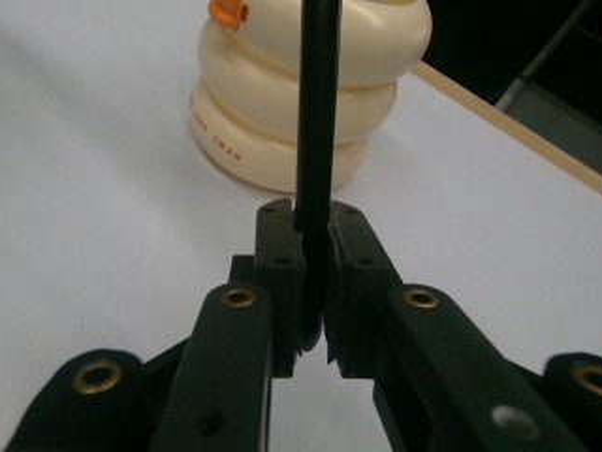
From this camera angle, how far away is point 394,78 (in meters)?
0.183

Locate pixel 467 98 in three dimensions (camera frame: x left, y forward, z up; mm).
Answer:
(-171, 432, 131)

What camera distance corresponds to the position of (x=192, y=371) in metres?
0.046

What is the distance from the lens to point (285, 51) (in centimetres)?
15.6

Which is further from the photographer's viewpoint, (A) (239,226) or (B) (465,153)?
(B) (465,153)

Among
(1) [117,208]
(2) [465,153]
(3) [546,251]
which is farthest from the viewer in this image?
(2) [465,153]

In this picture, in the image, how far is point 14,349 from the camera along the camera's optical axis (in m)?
0.127

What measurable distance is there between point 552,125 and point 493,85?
0.237 meters

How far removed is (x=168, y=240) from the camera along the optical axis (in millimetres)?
175

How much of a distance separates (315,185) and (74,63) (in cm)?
22.7

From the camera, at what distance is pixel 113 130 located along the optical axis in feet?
0.680

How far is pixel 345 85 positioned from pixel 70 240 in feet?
0.426

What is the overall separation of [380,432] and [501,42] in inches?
62.92

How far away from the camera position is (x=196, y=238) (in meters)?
0.181

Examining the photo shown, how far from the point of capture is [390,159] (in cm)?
27.3

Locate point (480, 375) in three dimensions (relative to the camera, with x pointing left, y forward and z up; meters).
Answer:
(-0.020, 0.048, -0.017)

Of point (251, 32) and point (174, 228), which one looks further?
point (174, 228)

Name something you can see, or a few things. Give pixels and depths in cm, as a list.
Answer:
- rod (313, 113): 7.2 cm
- holder (347, 85): 17.4 cm
